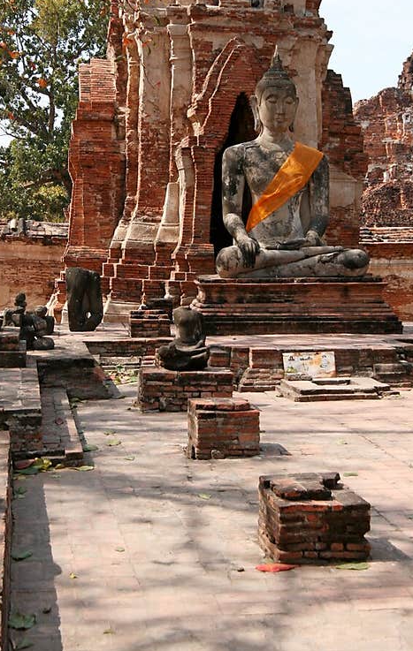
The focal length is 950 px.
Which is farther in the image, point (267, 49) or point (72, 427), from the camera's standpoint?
point (267, 49)

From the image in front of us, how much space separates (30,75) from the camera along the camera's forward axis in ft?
83.2

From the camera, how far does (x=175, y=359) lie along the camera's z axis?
8.99 meters

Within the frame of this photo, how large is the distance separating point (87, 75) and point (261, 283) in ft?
26.1

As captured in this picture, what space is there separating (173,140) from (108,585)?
39.4ft

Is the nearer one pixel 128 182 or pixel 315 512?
pixel 315 512

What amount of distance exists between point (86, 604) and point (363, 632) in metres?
1.22

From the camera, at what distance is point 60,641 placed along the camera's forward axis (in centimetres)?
395

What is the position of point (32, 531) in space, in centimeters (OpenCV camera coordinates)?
(-97, 115, 534)

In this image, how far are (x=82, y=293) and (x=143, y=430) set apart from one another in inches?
237

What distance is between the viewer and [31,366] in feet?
32.7

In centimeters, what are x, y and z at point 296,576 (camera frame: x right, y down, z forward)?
(43, 121, 468)

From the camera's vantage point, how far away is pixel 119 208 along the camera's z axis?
1733cm

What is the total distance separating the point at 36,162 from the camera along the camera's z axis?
26.9m

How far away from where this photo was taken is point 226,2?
15.3 m

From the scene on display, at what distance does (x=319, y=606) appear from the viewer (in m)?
4.31

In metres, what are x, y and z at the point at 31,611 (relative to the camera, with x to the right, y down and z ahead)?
(-0.77, 1.26, 4.24)

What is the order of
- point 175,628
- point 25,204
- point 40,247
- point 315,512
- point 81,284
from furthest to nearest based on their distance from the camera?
point 25,204
point 40,247
point 81,284
point 315,512
point 175,628

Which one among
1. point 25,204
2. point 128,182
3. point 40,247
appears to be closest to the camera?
point 128,182

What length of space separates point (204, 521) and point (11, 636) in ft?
5.77

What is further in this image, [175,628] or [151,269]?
[151,269]

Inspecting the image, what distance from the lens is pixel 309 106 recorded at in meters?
16.4

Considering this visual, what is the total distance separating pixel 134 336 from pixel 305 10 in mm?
7182
